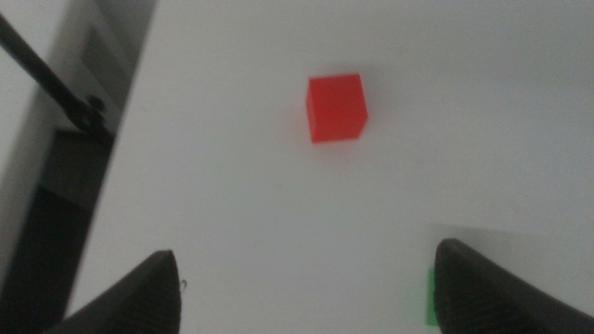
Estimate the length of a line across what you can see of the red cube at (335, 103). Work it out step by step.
True size ≈ 6.7 cm
Opposite edges: (332, 75), (340, 141)
Size in the image = √((340 − 332)² + (141 − 75)²) = 66 px
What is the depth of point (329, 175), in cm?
41.8
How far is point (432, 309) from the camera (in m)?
0.374
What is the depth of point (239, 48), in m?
0.472
